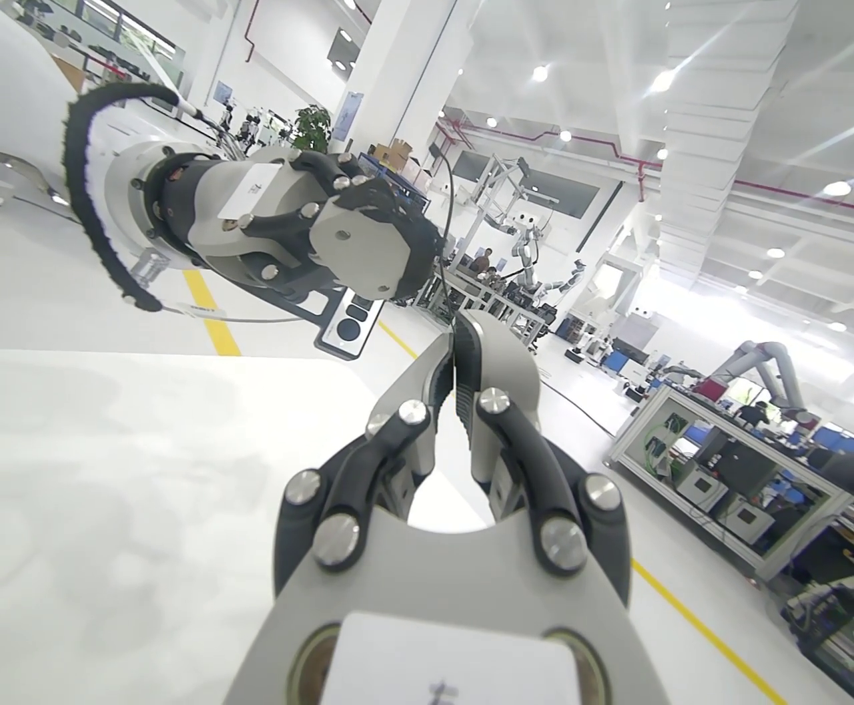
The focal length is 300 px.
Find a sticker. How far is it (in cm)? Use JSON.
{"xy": [453, 658], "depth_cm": 4.3}
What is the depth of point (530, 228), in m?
3.828
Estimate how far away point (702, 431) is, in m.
2.790
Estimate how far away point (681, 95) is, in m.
3.826
